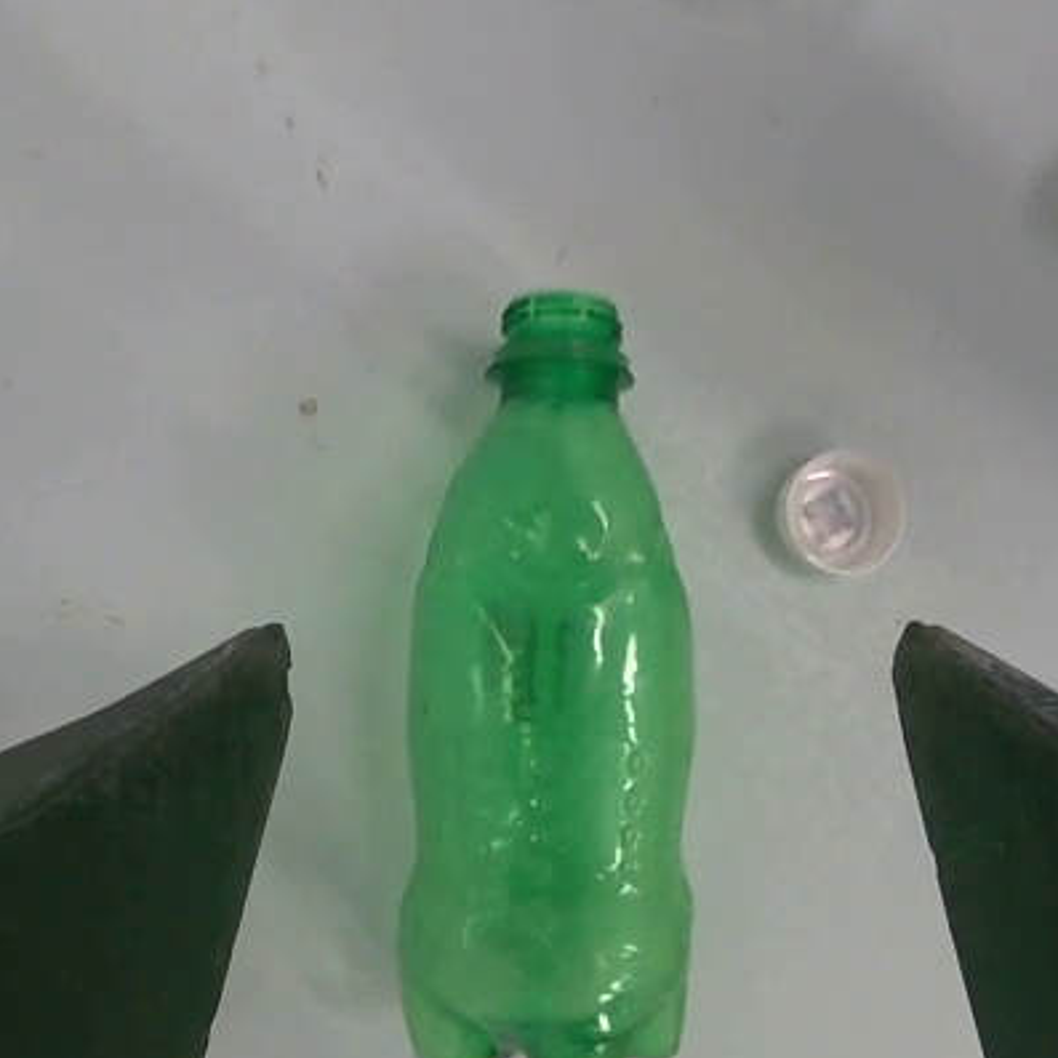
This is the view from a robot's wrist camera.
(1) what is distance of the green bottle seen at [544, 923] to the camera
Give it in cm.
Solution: 19.6
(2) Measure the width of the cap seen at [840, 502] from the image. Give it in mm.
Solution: 32
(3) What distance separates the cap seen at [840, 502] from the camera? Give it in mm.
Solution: 265
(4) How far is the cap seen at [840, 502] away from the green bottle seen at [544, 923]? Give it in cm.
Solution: 12.8
